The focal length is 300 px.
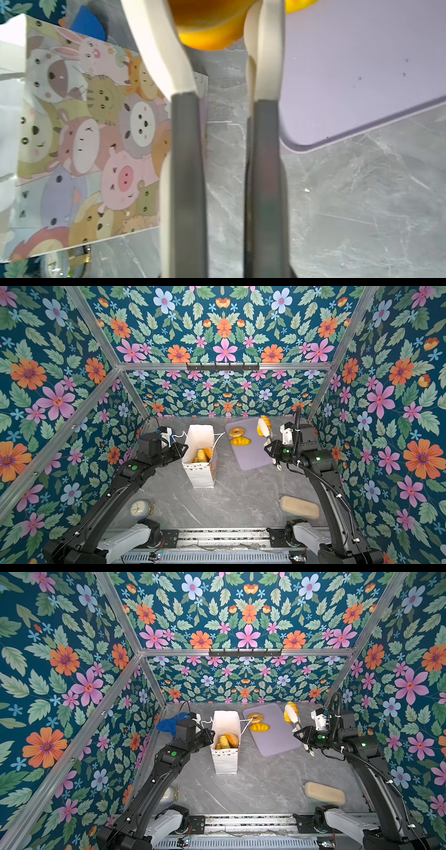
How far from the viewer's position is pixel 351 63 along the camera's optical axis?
35.7cm

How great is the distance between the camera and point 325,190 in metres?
0.38

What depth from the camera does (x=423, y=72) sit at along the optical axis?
0.32m

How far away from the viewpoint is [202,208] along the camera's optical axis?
63 millimetres

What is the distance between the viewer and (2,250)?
25.9 centimetres

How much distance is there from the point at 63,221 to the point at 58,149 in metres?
0.06

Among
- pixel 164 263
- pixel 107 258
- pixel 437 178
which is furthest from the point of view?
pixel 107 258

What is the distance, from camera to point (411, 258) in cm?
32.2

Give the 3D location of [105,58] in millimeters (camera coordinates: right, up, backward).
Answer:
(-132, 87, -334)

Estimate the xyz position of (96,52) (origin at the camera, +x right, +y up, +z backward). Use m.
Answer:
(-0.138, 0.091, -0.326)

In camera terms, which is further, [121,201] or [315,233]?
[315,233]

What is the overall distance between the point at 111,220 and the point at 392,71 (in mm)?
348

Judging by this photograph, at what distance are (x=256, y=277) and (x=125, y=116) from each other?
0.31 meters

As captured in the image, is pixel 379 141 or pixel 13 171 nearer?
pixel 379 141

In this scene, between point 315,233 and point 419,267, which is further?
point 315,233

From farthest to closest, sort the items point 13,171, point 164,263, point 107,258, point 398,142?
point 107,258, point 13,171, point 398,142, point 164,263

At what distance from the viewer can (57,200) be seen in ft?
0.93

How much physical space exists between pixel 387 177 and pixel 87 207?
1.042 feet

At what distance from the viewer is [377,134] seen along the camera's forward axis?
0.34m

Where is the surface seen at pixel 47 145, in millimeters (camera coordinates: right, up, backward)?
(-156, -4, -272)

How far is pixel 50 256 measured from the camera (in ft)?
2.11

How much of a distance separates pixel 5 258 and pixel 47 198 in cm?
5.1

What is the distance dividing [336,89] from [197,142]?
1.114 feet
